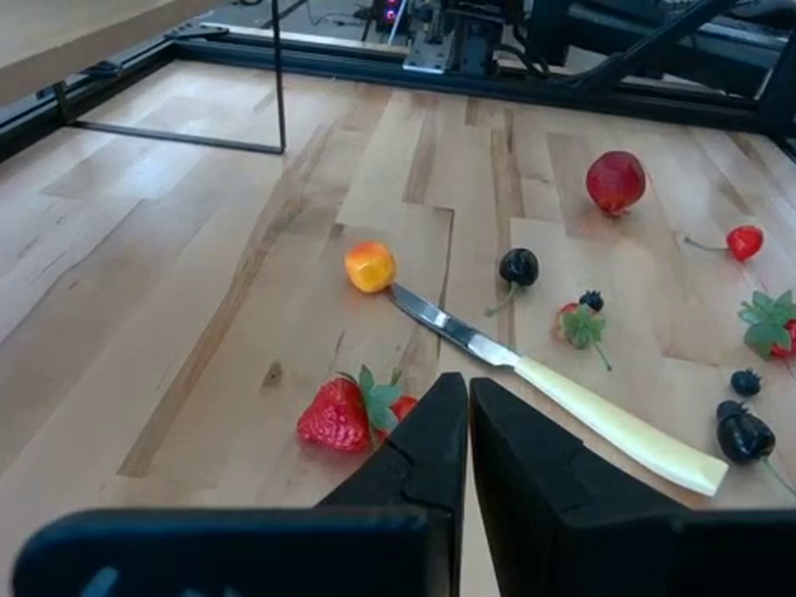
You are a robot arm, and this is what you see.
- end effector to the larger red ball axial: 340 mm
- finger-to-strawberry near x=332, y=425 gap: 138 mm
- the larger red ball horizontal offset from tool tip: Right: 146 mm
